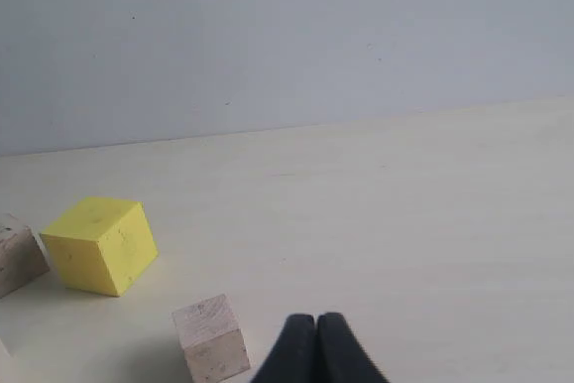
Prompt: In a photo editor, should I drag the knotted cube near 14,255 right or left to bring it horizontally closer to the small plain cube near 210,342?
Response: Right

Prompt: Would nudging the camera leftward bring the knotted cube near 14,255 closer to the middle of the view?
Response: Yes

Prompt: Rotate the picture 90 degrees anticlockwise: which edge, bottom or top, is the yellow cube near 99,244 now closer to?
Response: Bottom

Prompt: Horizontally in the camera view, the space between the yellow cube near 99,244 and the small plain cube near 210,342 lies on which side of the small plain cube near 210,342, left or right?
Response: Left

